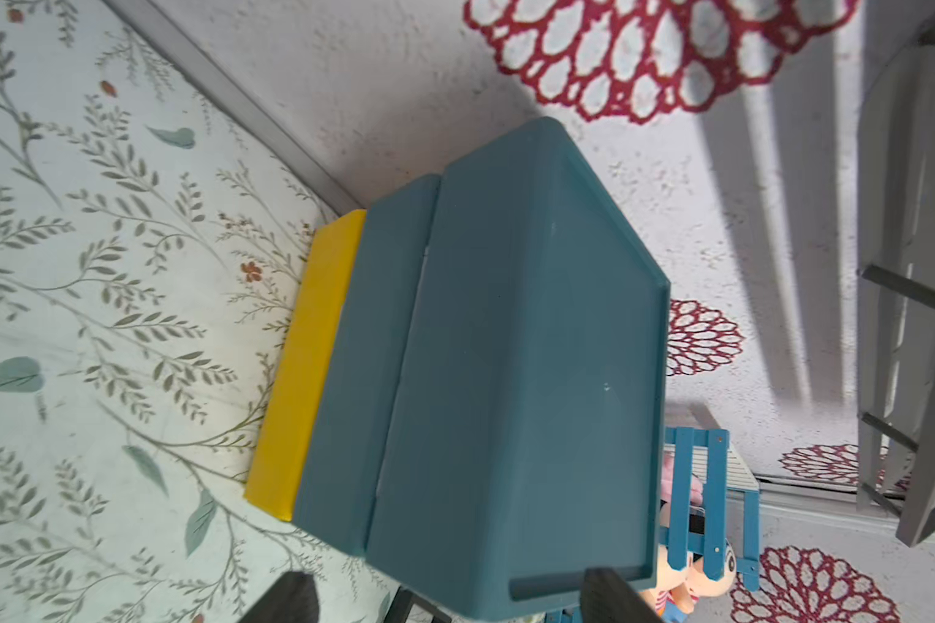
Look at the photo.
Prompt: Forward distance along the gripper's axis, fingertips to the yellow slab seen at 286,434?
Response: around 6.0 inches

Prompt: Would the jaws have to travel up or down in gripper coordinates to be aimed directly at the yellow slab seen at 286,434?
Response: down

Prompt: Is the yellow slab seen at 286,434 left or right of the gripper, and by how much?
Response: left 4.4 inches

